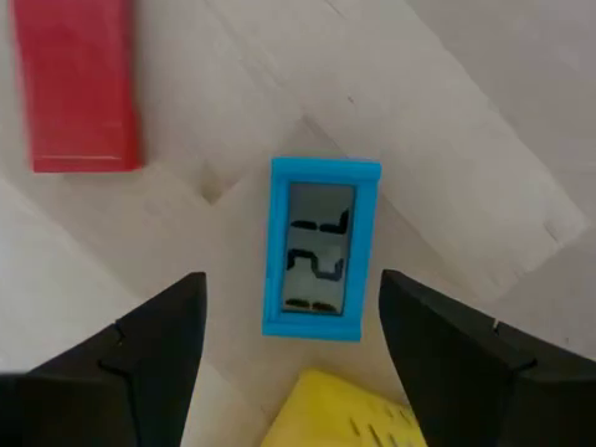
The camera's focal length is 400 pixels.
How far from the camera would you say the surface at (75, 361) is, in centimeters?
5.8
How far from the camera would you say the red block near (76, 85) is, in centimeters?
11.9
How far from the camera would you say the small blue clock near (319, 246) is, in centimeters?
13.9
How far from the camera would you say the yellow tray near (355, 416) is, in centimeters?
13.1
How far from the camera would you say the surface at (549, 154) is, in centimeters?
14.7
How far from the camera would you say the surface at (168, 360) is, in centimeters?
7.3
